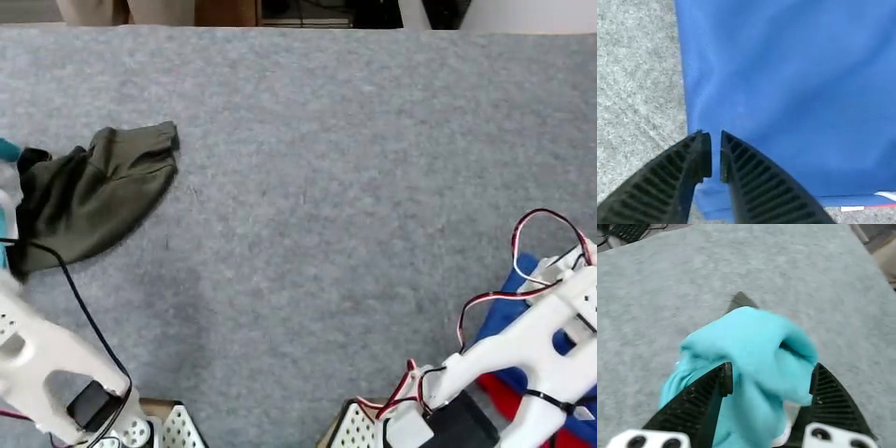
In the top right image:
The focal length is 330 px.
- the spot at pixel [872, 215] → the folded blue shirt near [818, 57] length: 13 centimetres
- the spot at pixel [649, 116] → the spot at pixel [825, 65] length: 11 centimetres
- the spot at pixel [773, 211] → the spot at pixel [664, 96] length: 13 centimetres
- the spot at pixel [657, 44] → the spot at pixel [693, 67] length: 4 centimetres
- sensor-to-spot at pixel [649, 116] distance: 21 centimetres
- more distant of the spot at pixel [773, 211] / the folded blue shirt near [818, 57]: The folded blue shirt near [818, 57]
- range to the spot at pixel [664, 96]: 21 centimetres
